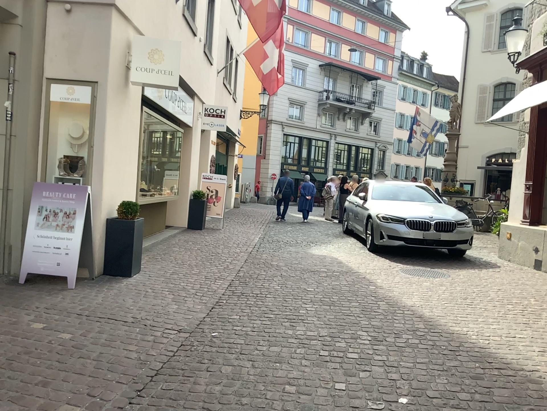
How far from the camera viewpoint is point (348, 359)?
3.44 meters

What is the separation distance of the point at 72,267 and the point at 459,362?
3.87m

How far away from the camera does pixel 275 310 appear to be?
4672mm

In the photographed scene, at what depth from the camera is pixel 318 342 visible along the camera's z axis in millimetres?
3787

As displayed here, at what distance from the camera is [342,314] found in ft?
15.0

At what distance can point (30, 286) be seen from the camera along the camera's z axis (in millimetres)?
4895

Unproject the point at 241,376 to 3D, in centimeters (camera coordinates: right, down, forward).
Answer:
(-19, 117, 311)

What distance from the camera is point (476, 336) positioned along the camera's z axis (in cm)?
399

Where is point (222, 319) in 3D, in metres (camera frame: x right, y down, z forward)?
(-0.45, 1.08, 4.34)

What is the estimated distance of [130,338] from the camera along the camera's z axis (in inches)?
145

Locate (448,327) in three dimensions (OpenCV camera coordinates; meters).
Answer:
(1.66, 1.13, 4.21)

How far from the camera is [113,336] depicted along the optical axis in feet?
12.1

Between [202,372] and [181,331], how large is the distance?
0.83m

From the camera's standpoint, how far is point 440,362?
11.2 ft
